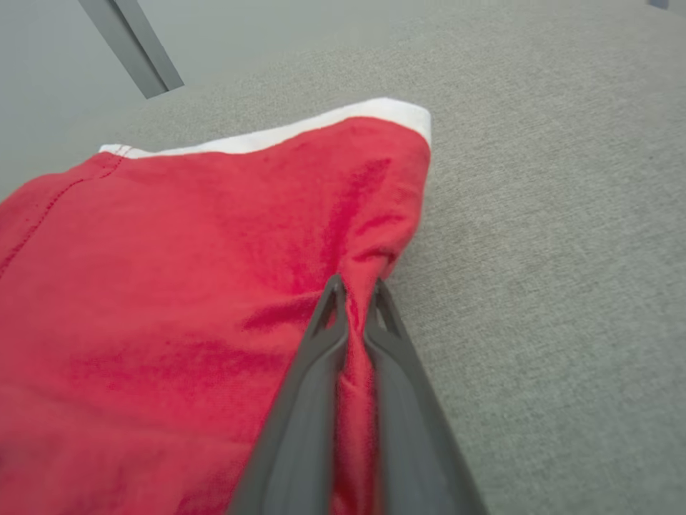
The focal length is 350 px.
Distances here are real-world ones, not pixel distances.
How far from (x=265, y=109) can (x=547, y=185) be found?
7.45 inches

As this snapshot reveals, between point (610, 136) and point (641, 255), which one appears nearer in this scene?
point (641, 255)

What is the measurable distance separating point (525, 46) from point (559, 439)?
9.68 inches

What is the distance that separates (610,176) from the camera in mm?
150

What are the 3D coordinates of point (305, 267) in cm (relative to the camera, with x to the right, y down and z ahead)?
(-1.2, 0.3, 11.2)

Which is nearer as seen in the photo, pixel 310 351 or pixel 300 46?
pixel 310 351

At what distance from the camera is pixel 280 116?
238mm

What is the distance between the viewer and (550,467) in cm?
9.9

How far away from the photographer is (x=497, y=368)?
11.6cm

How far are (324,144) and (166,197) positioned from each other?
66mm

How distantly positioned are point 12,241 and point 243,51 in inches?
23.09

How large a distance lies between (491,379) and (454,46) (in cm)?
24.2

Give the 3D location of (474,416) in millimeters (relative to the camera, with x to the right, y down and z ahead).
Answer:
(41, 50, 110)

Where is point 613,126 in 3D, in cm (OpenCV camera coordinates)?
(13.2, -6.4, 16.9)

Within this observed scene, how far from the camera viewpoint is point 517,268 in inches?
5.29

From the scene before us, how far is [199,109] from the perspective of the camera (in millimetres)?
277

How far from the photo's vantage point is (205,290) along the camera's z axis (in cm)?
11.4

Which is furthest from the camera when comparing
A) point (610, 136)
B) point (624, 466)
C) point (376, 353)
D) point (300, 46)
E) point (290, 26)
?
point (290, 26)

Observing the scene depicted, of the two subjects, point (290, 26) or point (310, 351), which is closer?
point (310, 351)

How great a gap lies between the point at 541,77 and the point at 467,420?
0.202 m

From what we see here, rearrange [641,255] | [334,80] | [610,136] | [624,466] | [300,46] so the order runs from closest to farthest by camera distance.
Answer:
[624,466] → [641,255] → [610,136] → [334,80] → [300,46]

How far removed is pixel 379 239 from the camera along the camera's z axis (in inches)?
3.73

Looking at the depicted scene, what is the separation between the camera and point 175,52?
1.916 ft
